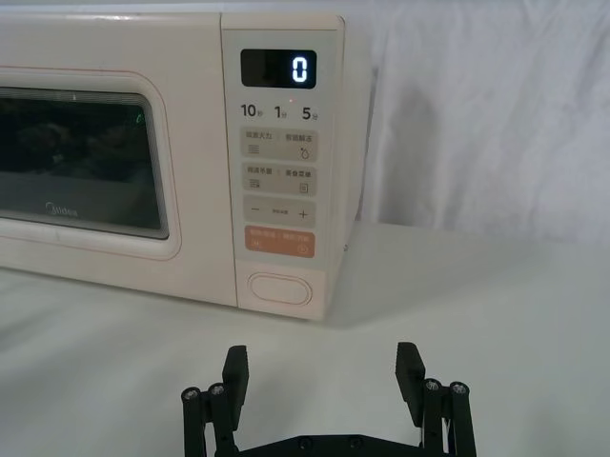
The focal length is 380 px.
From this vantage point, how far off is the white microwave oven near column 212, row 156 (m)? 0.288 meters.
